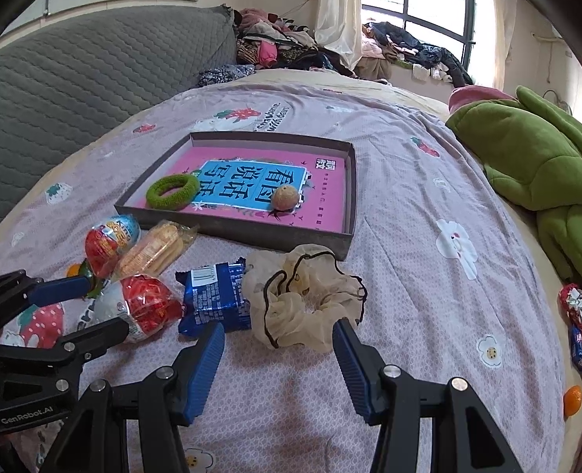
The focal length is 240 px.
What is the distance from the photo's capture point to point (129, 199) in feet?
0.935

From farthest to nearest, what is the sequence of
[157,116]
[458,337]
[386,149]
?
[157,116], [386,149], [458,337]

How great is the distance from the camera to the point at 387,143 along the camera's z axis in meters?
0.451

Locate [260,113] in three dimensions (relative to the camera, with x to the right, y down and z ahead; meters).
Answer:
(-0.071, -0.311, 0.546)

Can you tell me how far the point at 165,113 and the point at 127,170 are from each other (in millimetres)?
361

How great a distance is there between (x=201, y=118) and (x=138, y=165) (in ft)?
0.778

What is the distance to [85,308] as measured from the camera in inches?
7.02

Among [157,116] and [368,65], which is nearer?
[157,116]

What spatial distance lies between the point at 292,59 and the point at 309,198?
1.739 meters

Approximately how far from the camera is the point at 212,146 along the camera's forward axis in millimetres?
413

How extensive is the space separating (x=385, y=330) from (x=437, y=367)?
58 mm

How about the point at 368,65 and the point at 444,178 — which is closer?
the point at 444,178

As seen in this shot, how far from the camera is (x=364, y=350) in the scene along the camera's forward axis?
8.8 centimetres

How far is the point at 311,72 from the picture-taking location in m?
1.300

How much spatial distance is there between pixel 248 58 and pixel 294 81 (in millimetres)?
691

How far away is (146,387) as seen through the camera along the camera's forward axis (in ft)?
0.192

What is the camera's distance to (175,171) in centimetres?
35.8

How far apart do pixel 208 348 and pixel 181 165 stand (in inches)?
14.22

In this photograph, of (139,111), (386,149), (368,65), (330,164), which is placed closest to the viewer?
(330,164)

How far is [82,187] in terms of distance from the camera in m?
0.337

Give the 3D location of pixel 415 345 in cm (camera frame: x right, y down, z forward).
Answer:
(10.5, 8.7, 16.7)

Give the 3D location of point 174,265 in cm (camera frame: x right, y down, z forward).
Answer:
(-11.8, 2.8, 22.3)
